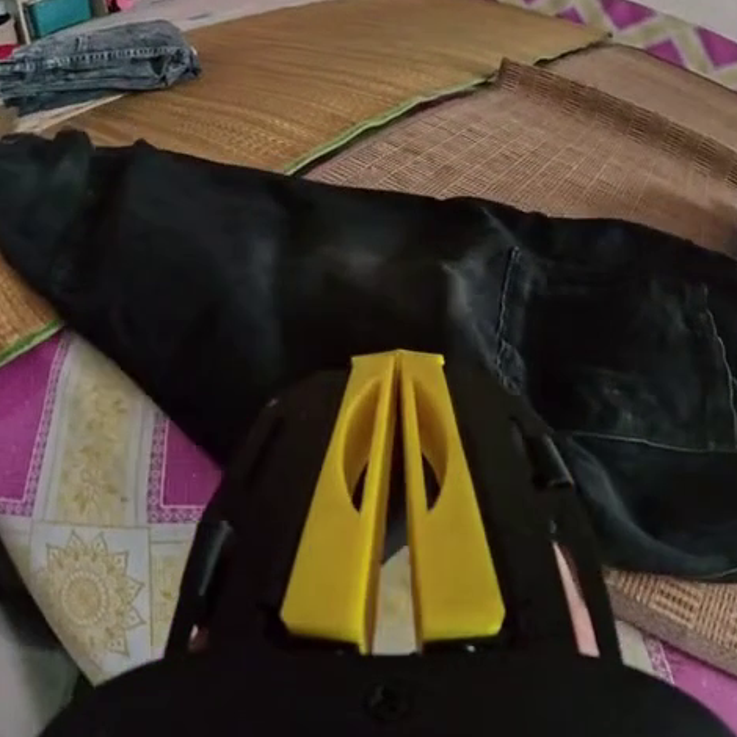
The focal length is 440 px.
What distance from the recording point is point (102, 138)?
0.609 m

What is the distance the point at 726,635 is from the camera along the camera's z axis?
201 millimetres

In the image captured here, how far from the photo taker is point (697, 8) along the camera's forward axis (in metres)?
1.071

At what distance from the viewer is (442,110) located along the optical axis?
0.651 m

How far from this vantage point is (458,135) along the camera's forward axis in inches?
23.39

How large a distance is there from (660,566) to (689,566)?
0.022 m

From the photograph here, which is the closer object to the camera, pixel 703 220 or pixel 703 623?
pixel 703 623

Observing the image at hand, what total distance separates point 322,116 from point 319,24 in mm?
810

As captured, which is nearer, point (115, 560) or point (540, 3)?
point (115, 560)

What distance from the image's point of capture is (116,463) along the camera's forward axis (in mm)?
294

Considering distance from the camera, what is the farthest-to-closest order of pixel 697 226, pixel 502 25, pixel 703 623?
pixel 502 25, pixel 697 226, pixel 703 623

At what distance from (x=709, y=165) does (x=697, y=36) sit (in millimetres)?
1232

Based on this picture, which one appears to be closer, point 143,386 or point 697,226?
point 143,386

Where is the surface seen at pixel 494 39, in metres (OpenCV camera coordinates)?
(0.342, -0.933, 1.037)

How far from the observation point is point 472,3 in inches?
56.67

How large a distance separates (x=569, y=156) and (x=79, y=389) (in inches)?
26.98

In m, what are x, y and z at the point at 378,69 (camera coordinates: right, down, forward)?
(0.011, -0.593, 0.777)

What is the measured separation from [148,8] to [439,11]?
1.468 metres

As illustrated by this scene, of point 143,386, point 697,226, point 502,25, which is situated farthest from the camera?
point 502,25

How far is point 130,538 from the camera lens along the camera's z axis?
0.865ft

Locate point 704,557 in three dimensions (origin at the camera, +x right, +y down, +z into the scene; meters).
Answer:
(0.219, 0.126, 0.227)

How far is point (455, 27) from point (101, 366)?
137.7 cm

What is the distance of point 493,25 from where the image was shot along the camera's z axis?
3.827 feet
